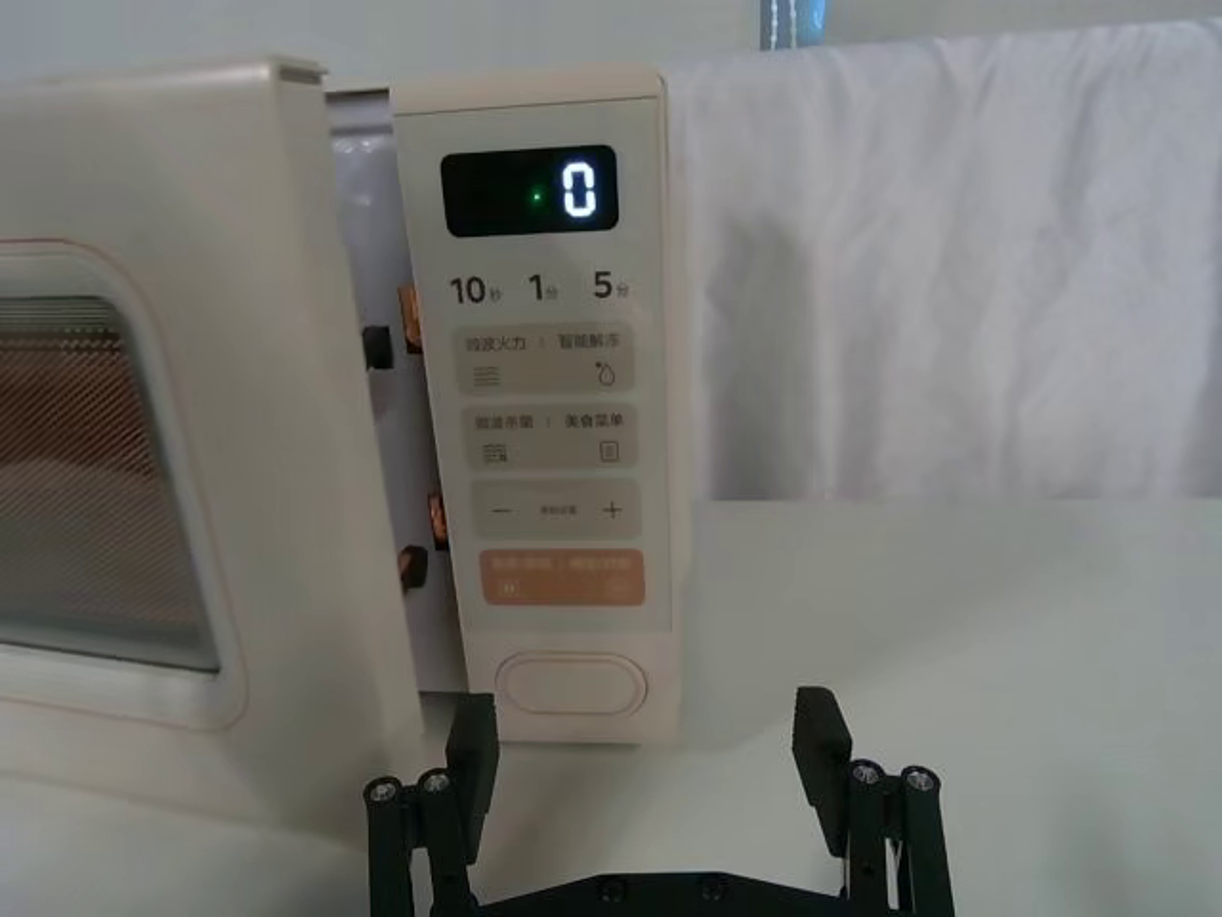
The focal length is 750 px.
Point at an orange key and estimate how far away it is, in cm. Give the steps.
Location: (564, 575)
Endpoints: (482, 577), (644, 577)
Span in the image = 644 - 482 = 162 px
Real span: about 5.9 cm
Distance = focal length * real span / span in the image = 750 * 5.9 / 162 = 27.3 cm
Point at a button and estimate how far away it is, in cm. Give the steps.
Location: (569, 684)
Endpoints: (495, 683), (646, 683)
Span in the image = 646 - 495 = 151 px
Real span: about 5.8 cm
Distance = focal length * real span / span in the image = 750 * 5.8 / 151 = 28.8 cm
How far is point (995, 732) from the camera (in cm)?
31.1
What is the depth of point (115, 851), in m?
0.273
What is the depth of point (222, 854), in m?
0.269
